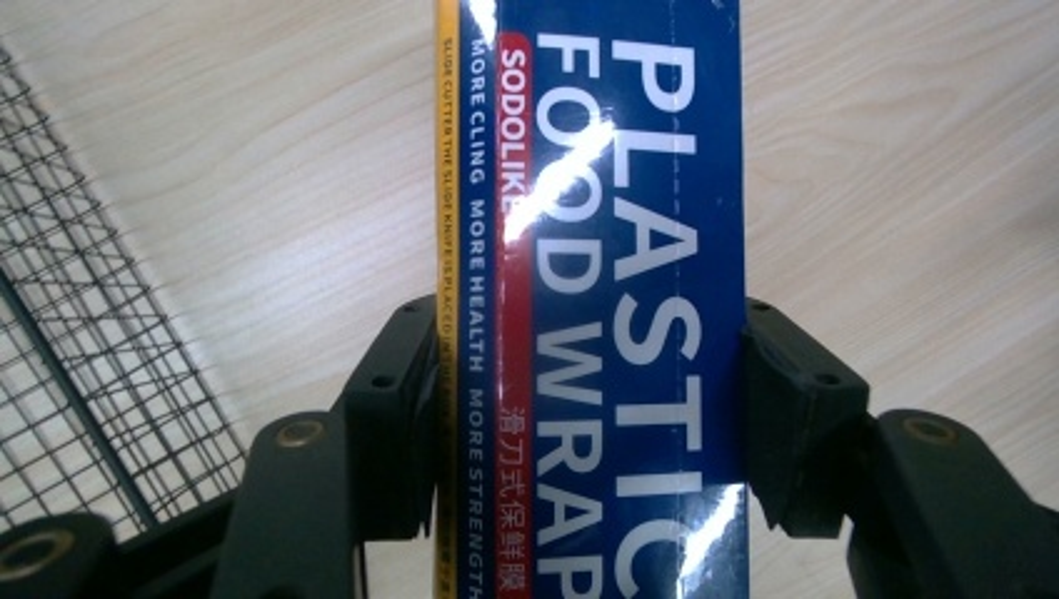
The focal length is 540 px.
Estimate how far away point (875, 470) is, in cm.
6.7
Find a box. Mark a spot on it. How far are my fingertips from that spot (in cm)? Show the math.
Where the fingertips would meet: at (575, 335), depth ~ 11.4 cm
Box: at (593, 492), depth ~ 8.3 cm
Ahead = object depth - fingertip depth = 8.3 - 11.4 = -3.1 cm
Right of the fingertips ~ 0.0 cm
Down from the fingertips ~ 2.2 cm
Total distance = sqrt(ahead**2 + right**2 + down**2) = sqrt((-3.1)**2 + 0.0**2 + 2.2**2) = 3.8 cm
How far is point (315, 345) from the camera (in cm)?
23.4
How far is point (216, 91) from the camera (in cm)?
22.6
